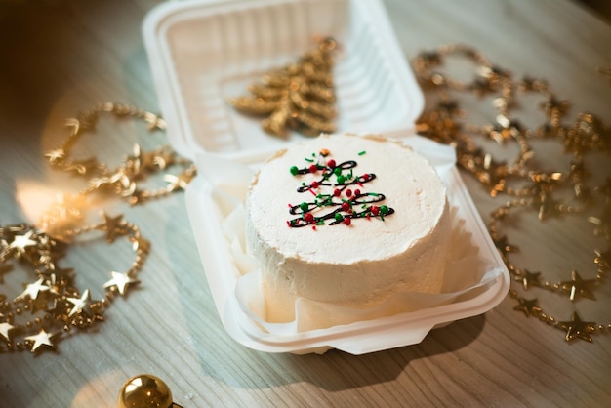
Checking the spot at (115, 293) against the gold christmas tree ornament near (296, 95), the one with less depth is the spot at (115, 293).
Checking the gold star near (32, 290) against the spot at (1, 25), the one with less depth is the gold star near (32, 290).
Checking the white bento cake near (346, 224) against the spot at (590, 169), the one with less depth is the white bento cake near (346, 224).
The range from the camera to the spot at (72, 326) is fifty-three centimetres.
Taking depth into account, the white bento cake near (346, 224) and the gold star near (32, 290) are seventeen centimetres apart.
